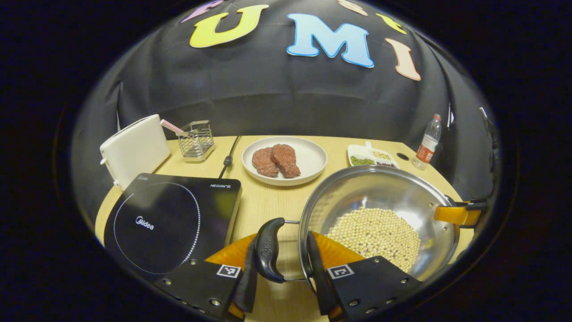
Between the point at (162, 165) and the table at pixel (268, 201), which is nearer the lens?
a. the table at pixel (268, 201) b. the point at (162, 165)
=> a. the table at pixel (268, 201)
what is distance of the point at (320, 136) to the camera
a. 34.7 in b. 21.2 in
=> b. 21.2 in
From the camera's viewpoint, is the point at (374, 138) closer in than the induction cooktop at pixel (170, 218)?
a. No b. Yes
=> a. No
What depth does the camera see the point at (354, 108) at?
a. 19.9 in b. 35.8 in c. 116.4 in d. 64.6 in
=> a. 19.9 in
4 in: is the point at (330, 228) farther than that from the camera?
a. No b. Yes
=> b. Yes
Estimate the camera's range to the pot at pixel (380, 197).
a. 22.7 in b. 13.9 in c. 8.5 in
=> c. 8.5 in
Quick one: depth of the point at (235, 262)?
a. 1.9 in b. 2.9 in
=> b. 2.9 in
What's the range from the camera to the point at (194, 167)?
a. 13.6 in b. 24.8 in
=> a. 13.6 in
